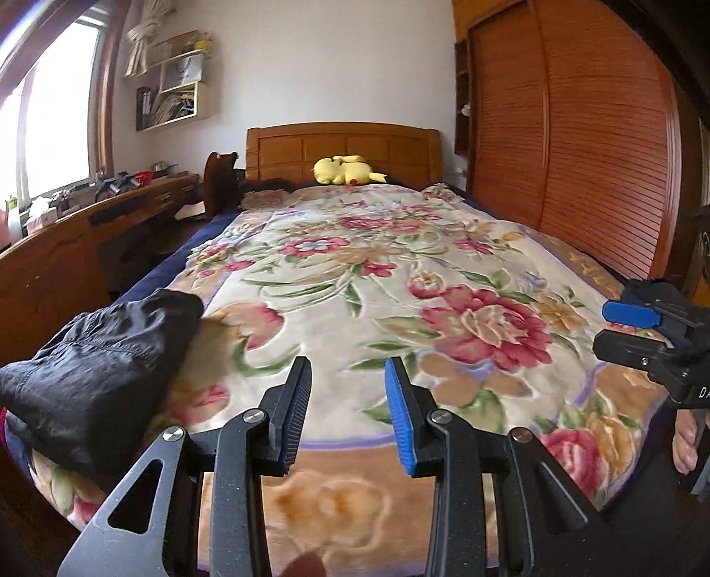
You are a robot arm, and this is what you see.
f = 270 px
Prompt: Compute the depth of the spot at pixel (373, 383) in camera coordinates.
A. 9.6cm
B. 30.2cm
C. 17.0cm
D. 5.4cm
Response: B

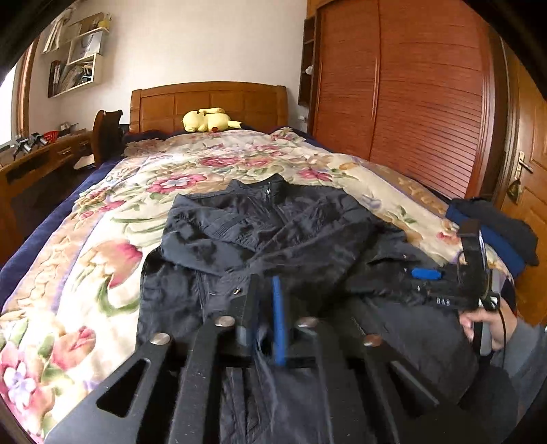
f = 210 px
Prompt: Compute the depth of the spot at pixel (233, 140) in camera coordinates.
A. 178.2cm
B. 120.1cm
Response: B

